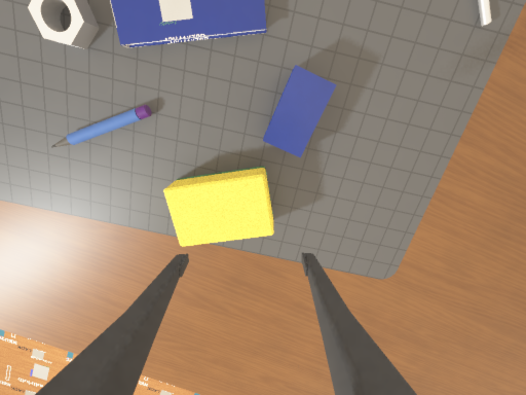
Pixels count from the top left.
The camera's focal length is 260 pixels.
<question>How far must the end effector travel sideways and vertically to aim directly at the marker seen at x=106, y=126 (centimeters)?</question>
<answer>13.7 cm to the left and 6.6 cm up, then it's aligned.</answer>
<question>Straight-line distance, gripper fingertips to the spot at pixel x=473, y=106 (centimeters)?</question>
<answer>Estimated at 25.4 cm.</answer>
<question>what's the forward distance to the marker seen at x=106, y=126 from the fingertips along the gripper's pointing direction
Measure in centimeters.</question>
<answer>About 12.3 cm, forward only.</answer>
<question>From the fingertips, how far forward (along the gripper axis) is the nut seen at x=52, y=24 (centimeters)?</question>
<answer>The nut seen at x=52, y=24: 12.3 cm.</answer>
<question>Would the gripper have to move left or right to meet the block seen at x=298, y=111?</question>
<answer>Hmm, right.</answer>
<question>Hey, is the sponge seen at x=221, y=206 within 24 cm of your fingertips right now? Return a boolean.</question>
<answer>true</answer>
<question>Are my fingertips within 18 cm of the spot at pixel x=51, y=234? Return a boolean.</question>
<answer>false</answer>
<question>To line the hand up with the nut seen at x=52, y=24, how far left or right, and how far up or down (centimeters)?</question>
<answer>Approximately 16.6 cm to the left and 14.9 cm up.</answer>
